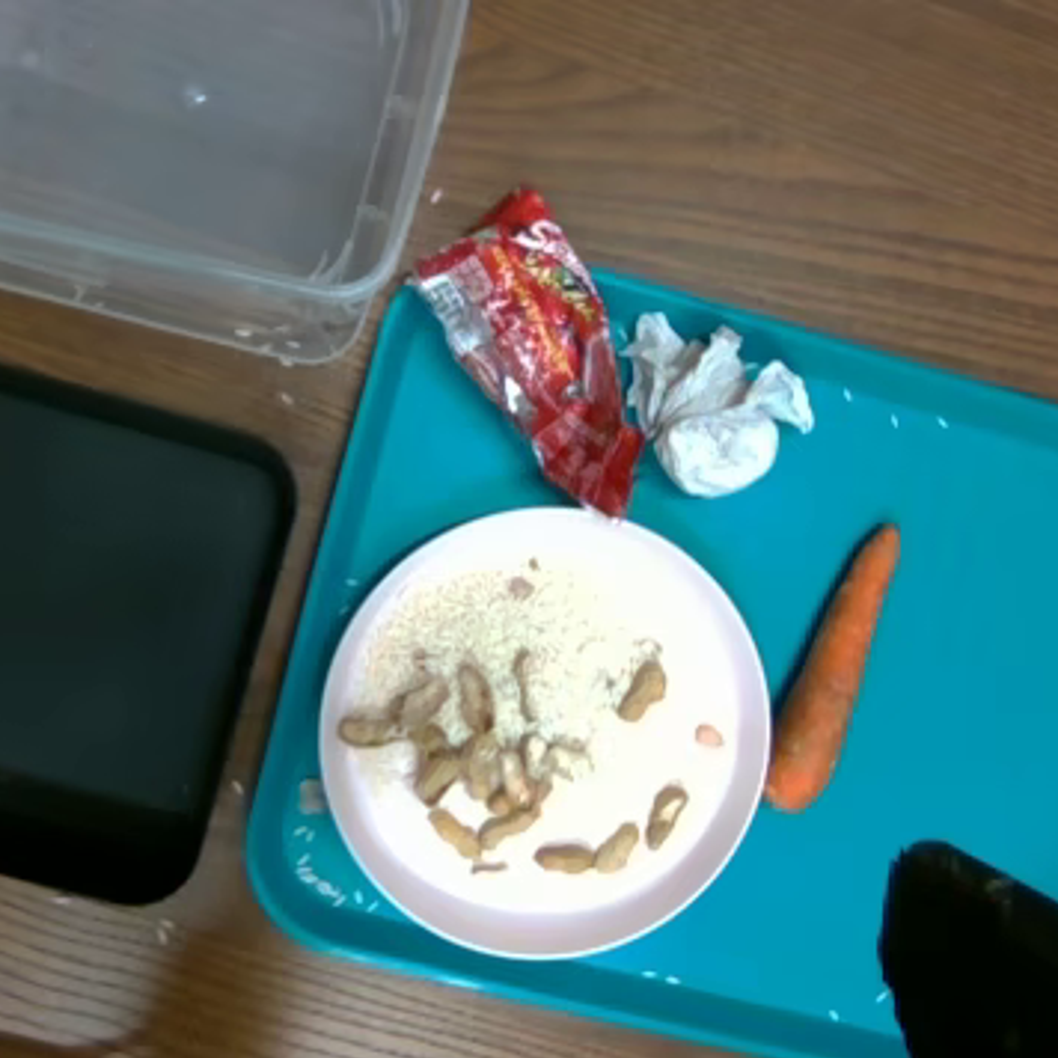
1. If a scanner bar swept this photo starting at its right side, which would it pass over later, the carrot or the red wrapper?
The red wrapper.
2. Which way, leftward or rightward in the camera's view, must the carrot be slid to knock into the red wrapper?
Leftward.
